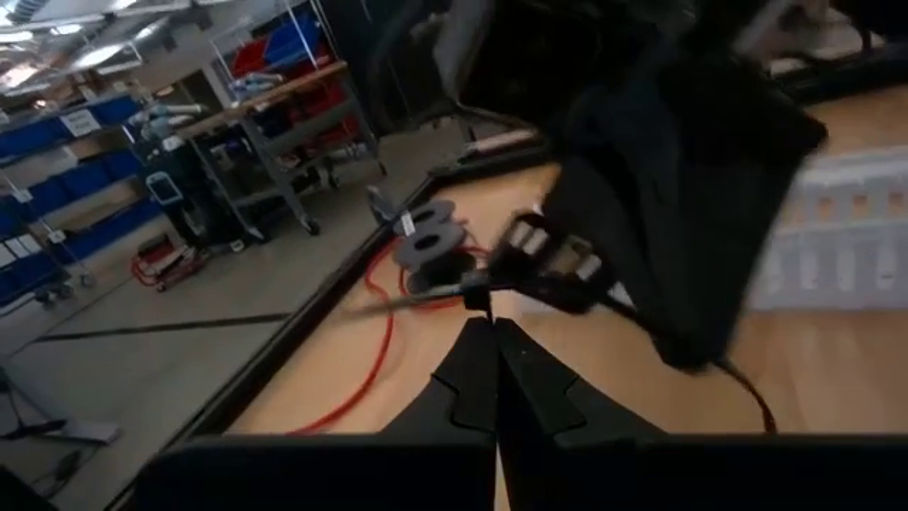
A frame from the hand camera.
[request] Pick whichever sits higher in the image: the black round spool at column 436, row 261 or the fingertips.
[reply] the black round spool at column 436, row 261
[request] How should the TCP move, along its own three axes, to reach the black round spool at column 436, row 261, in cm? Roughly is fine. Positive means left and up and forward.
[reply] +3, -8, +26
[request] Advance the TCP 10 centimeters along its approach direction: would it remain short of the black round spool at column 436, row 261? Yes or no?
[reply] yes
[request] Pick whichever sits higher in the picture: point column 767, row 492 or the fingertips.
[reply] the fingertips
